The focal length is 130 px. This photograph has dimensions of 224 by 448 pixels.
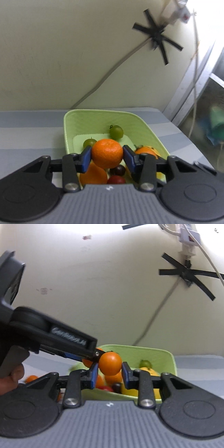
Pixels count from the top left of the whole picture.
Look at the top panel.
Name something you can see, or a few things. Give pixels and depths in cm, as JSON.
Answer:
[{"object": "green basket", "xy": [89, 120], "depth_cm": 26.2}]

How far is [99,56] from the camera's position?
289 mm

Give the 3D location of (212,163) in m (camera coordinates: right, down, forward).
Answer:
(0.465, 0.226, 0.417)

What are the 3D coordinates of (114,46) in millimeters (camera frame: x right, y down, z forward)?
(8, -163, 287)

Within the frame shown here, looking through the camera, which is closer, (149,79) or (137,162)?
(137,162)

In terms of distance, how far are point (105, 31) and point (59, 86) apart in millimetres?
171

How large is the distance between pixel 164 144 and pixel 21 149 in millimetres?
343

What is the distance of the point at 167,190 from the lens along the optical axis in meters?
0.052

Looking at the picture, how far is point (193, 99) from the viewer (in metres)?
0.497

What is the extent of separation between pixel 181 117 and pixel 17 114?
636 millimetres

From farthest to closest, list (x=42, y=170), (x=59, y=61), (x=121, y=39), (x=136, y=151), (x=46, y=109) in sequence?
(x=46, y=109)
(x=121, y=39)
(x=59, y=61)
(x=136, y=151)
(x=42, y=170)

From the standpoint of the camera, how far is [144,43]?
313 mm

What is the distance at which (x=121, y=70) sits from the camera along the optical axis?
0.343 meters

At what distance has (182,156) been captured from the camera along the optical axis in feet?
1.006

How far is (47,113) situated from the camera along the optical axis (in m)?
0.293

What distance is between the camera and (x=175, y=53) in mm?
387

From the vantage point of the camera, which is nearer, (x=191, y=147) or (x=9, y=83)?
(x=9, y=83)

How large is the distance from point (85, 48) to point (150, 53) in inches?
7.71
